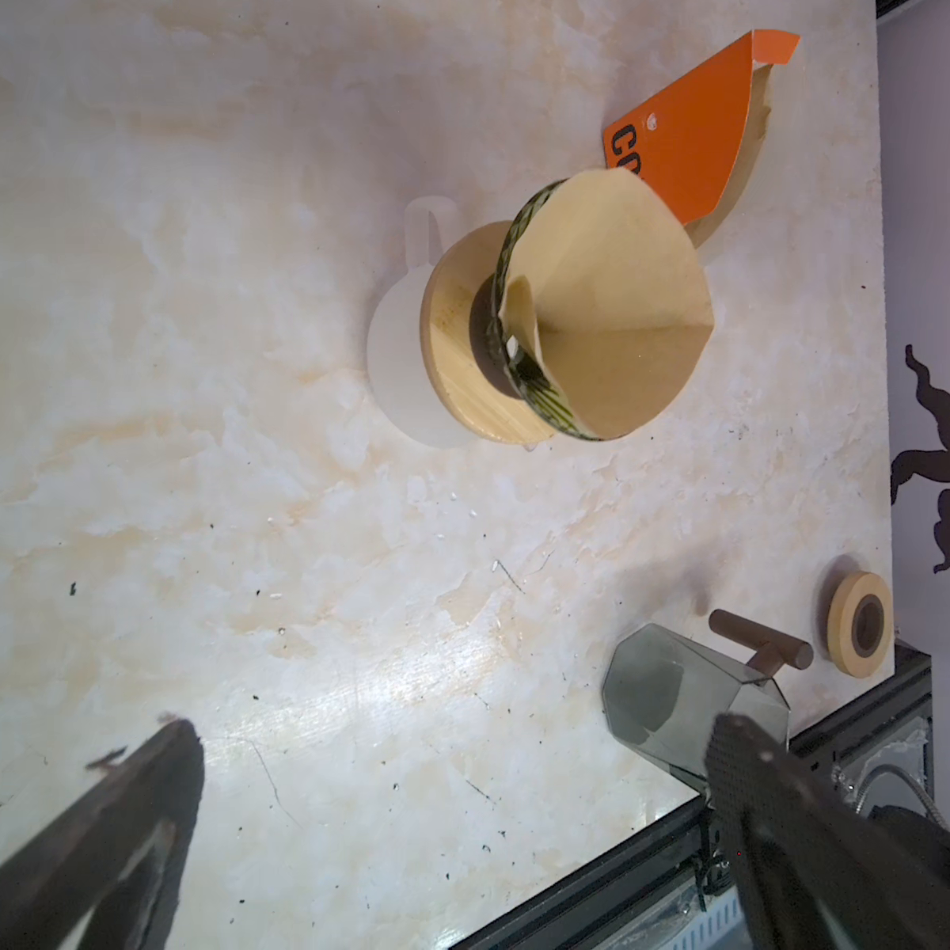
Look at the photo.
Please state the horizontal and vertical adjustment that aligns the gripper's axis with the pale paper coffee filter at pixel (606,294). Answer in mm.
right: 72mm, then up: 40mm
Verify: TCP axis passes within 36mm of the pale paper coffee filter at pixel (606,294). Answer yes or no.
no
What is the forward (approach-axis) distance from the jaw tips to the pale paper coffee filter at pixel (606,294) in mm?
about 182mm
